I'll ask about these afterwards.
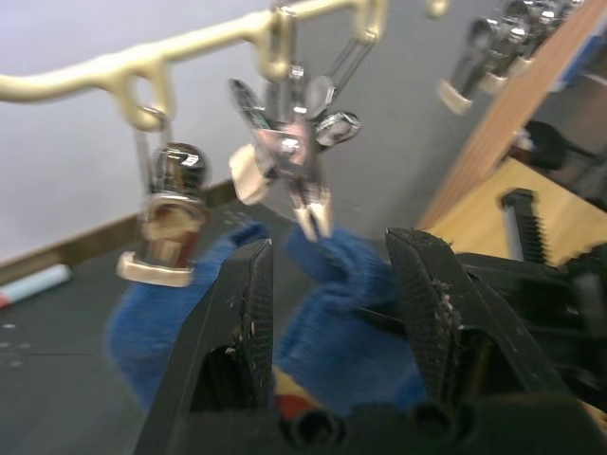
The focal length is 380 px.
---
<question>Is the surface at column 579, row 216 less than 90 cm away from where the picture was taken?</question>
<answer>Yes</answer>
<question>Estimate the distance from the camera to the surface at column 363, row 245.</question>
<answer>12.6 cm</answer>
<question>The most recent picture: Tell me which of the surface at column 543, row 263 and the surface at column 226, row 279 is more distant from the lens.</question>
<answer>The surface at column 543, row 263</answer>
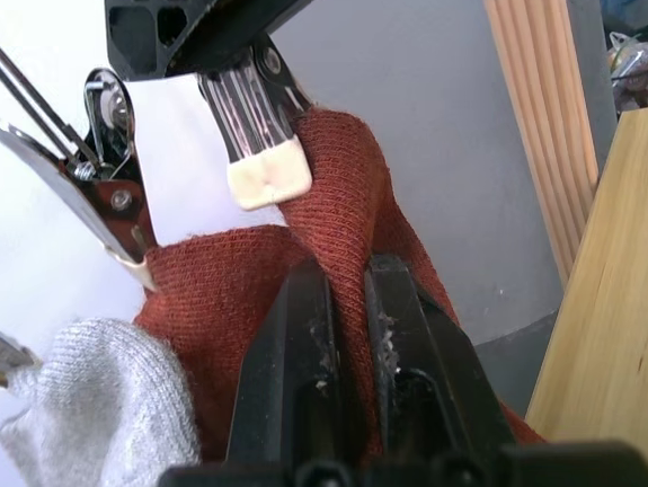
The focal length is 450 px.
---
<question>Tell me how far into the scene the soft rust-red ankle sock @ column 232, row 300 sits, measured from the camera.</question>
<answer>9.2 cm</answer>
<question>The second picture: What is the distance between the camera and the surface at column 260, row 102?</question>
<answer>9.4 cm</answer>
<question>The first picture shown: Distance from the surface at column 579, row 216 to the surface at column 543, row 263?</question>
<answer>47.4 cm</answer>
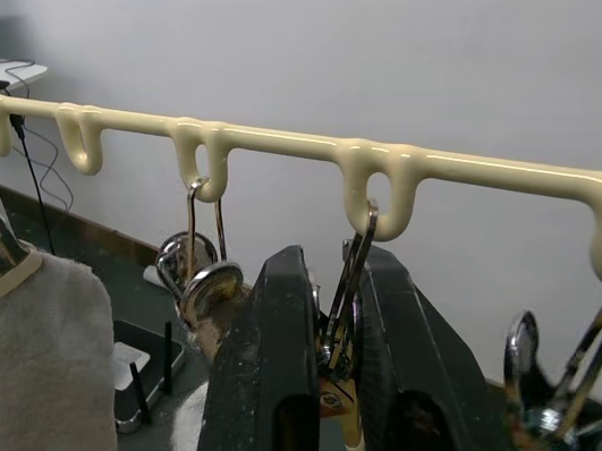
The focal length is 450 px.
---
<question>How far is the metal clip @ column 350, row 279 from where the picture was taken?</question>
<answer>8.4 cm</answer>
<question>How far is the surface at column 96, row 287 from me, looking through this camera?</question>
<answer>21.2 cm</answer>
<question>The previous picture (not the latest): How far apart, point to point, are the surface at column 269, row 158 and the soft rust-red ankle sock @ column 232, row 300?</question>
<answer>3.2 cm</answer>
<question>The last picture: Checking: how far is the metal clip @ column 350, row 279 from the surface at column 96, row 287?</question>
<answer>16.9 cm</answer>
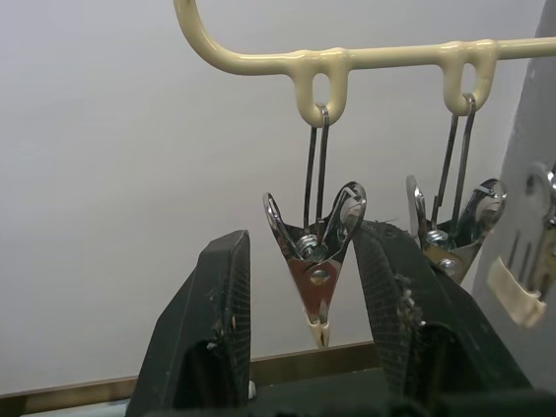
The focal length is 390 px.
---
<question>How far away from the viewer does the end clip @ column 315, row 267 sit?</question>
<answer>11.4 cm</answer>
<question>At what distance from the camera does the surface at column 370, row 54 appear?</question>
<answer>13.6 cm</answer>
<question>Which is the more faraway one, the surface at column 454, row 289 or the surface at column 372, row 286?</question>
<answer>The surface at column 372, row 286</answer>
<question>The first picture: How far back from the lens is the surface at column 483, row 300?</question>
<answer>7.1 cm</answer>
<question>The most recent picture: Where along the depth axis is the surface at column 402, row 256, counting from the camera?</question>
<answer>7.9 cm</answer>
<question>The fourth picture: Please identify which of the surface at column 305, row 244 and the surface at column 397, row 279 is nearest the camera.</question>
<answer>The surface at column 397, row 279</answer>
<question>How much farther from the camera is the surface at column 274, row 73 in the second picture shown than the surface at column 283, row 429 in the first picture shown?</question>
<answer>4.3 cm</answer>
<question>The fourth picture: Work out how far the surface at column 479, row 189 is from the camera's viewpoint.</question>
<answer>11.2 cm</answer>
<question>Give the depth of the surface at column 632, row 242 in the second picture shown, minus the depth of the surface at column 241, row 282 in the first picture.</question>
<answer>19.8 cm</answer>
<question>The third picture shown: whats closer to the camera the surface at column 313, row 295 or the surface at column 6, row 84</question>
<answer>The surface at column 313, row 295</answer>
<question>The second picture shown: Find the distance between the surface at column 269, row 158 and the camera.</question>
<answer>9.6 cm</answer>
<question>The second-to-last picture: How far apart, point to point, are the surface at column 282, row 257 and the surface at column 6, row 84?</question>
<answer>102.7 cm</answer>
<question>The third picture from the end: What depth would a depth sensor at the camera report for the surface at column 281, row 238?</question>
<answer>9.9 cm</answer>
